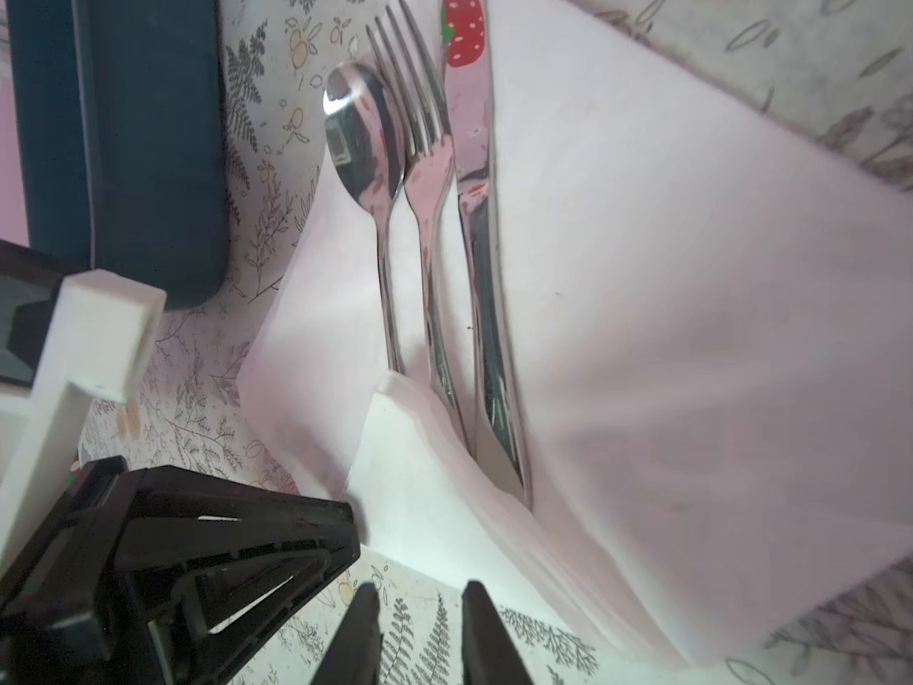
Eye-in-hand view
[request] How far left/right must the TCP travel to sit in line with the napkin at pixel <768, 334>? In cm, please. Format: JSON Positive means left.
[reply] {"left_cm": -7.5}
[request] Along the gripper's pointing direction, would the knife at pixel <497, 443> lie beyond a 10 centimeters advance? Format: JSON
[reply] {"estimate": false}
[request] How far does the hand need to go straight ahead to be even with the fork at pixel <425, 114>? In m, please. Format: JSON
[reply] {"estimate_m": 0.101}
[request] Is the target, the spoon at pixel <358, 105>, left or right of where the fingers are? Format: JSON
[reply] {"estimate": "left"}
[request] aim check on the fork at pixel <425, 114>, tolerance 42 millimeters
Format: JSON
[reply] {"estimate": false}
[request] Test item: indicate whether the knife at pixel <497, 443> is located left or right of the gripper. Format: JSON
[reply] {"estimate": "right"}
